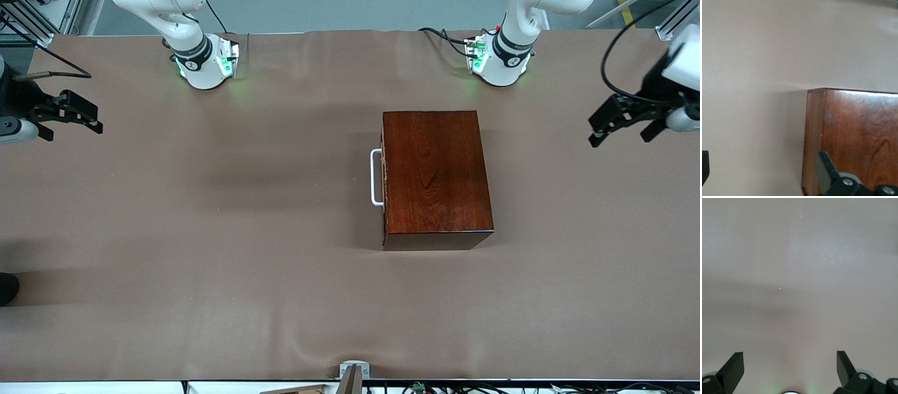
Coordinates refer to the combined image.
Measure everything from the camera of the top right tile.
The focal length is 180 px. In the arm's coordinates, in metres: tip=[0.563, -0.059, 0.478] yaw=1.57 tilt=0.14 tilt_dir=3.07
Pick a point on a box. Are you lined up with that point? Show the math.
Box: pixel (872, 141)
Going straight down, the gripper lands at: (770, 117)
Offset right in the picture ~ 0.245 m
Offset up in the picture ~ -0.048 m
Picture right, in the arm's axes = (cos(yaw), sin(yaw)) = (cos(1.57), sin(1.57)) = (0.001, 1.000)
Picture up, in the arm's axes = (-sin(yaw), cos(yaw)) = (-1.000, 0.001)
Move = offset right * picture right + offset up * picture up = 0.245 * (0.001, 1.000) + (-0.048) * (-1.000, 0.001) = (0.048, 0.245) m
Goal = tip + move = (0.563, -0.059) + (0.048, 0.245) = (0.611, 0.186) m
Distance to move = sqrt(0.048**2 + 0.245**2) = 0.250 m
Lined up (within 0.02 m)? 0.250 >= 0.02, so no
